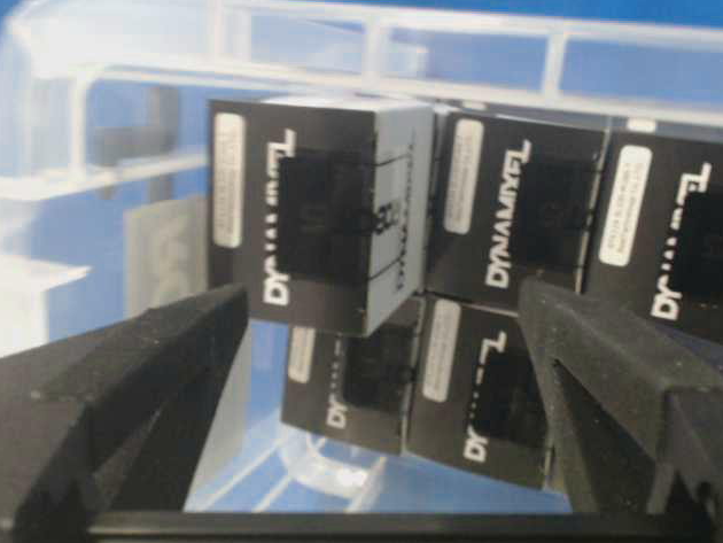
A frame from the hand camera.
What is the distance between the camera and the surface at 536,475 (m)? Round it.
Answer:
I'd estimate 0.24 m.
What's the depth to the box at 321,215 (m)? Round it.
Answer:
It's 0.19 m away.
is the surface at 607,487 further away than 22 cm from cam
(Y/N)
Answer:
N
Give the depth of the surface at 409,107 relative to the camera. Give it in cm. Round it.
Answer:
Estimated at 20 cm.
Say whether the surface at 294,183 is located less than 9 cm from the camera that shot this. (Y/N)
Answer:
N
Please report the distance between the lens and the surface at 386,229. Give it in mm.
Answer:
195 mm.
